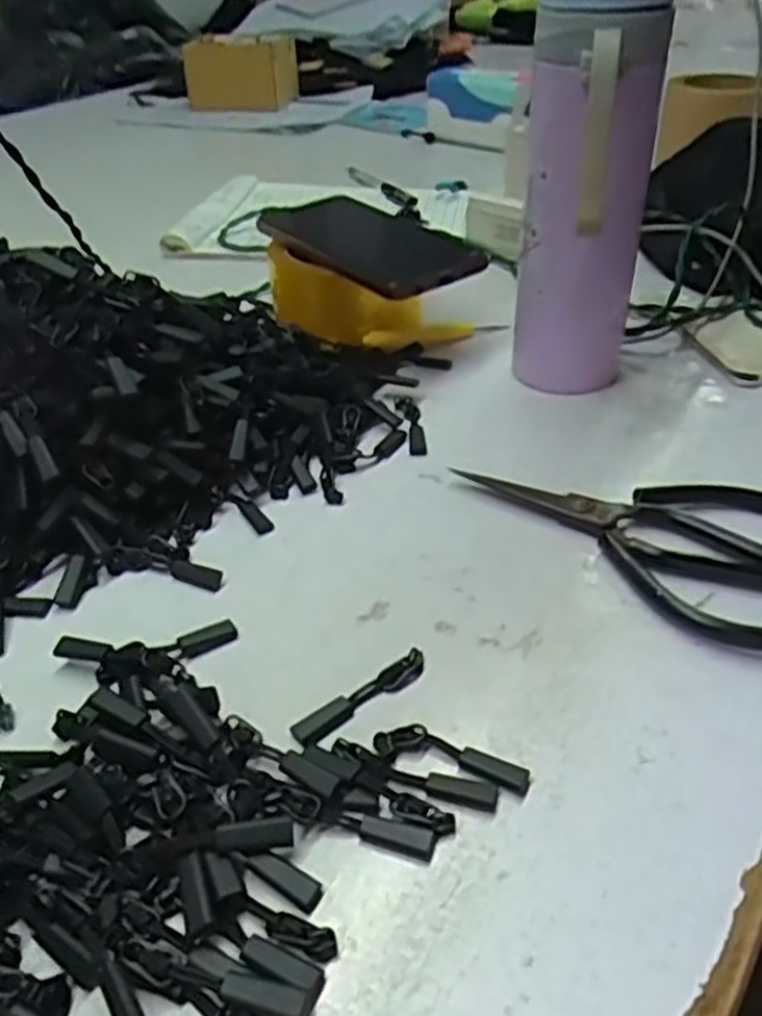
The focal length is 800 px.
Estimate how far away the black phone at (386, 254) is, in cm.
51.4
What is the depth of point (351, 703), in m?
0.30
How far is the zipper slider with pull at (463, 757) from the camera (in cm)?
28.0
